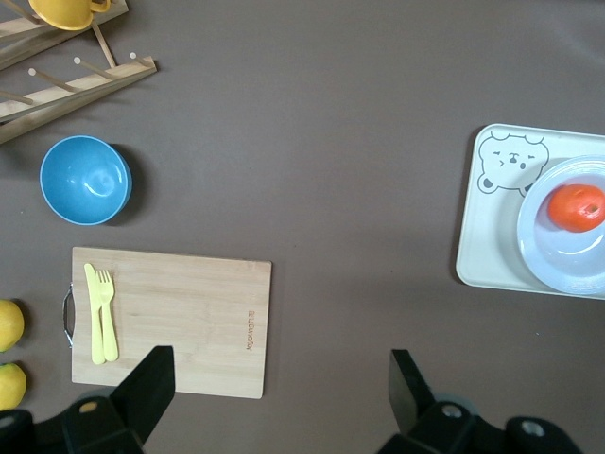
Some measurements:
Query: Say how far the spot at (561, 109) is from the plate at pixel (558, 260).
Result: 24.7cm
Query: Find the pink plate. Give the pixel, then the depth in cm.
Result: The camera can't see the pink plate from here.
